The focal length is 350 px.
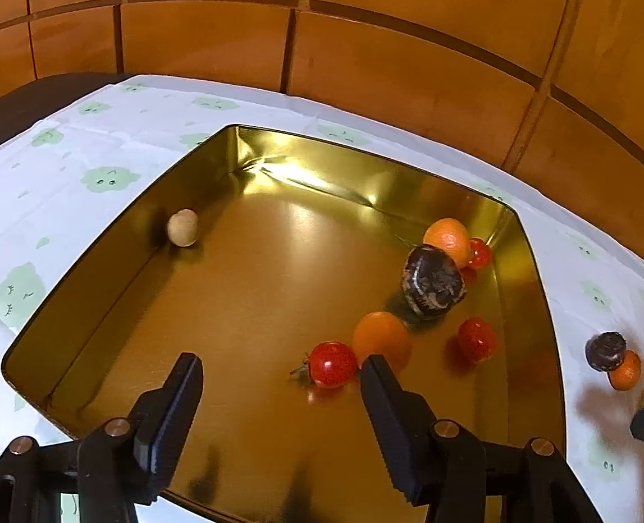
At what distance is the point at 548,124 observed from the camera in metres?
0.41

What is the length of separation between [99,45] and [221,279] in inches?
27.43

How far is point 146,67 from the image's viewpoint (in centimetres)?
54.5

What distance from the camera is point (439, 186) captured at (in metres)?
0.29

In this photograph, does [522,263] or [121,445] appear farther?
[522,263]

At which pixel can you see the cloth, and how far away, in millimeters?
[59, 192], 264 millimeters

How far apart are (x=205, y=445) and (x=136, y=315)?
0.309ft

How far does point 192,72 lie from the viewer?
1.750ft

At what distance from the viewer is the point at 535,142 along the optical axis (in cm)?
44.0

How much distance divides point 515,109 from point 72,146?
60.7 centimetres

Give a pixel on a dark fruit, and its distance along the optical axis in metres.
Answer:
[434,281], 0.222 metres

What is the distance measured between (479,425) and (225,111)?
44.7 centimetres

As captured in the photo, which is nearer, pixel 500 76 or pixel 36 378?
pixel 36 378

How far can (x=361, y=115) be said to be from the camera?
512 mm

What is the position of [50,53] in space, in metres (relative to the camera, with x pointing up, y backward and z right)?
(0.546, -0.549, -0.664)

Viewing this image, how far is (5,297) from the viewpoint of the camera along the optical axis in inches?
6.85

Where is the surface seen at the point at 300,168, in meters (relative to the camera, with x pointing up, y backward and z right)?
(0.087, -0.314, -0.019)

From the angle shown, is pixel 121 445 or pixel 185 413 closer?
pixel 121 445

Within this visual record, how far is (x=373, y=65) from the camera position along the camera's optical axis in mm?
454
